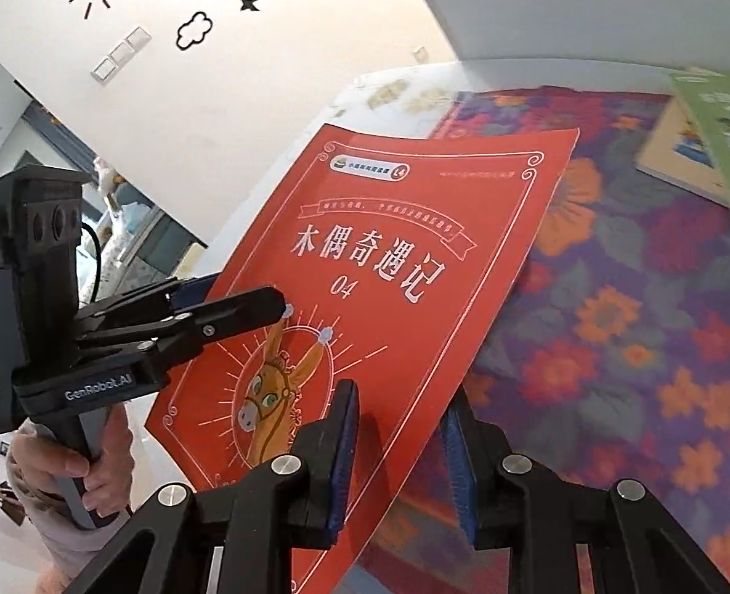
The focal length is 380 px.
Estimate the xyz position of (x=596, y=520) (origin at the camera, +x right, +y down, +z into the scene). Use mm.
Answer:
(47, 47, 58)

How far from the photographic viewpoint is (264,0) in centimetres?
121.5

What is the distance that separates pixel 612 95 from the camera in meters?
0.308

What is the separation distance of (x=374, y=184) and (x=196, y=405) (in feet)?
0.516

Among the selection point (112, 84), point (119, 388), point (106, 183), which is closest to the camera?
point (119, 388)

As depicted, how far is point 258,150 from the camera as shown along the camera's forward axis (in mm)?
1488

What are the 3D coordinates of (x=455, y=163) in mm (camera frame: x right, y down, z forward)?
(41, -61, 164)

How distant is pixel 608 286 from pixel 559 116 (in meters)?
0.210

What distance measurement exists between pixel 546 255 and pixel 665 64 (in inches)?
13.36

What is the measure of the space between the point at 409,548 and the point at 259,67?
1.661 meters

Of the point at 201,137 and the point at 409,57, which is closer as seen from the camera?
the point at 201,137

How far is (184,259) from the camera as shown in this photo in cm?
150.8

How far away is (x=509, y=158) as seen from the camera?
0.473 ft

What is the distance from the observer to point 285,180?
0.230 m

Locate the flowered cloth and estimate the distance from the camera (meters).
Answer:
[636, 327], 0.199 meters

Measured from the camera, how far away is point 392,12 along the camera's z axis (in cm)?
158.0

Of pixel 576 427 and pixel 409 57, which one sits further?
pixel 409 57

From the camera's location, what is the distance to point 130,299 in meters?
0.199
